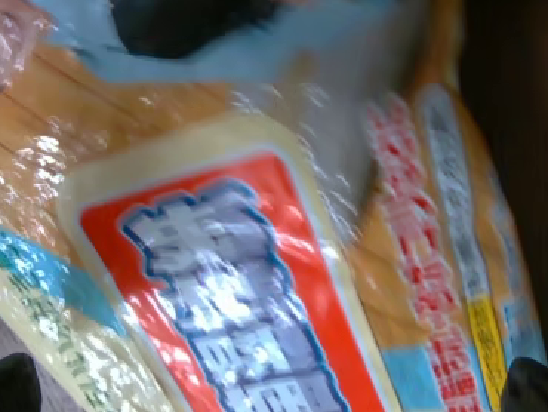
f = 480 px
How far should the end effector advance along its axis to be level with the packet? Answer: 1.2 centimetres from the fingertips.
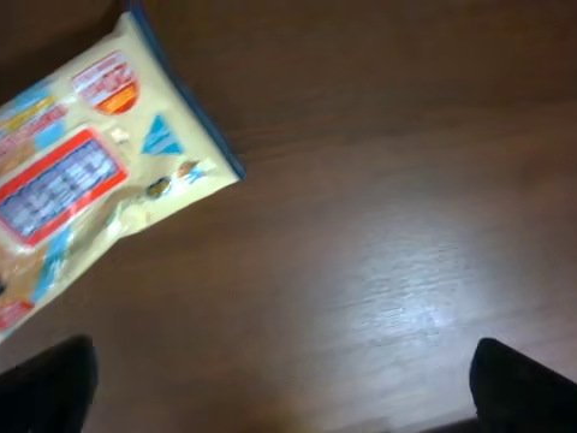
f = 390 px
How far should the end effector advance along its axis to be level with the packet located at <99, 152>? Answer: 19.1 centimetres from the fingertips.
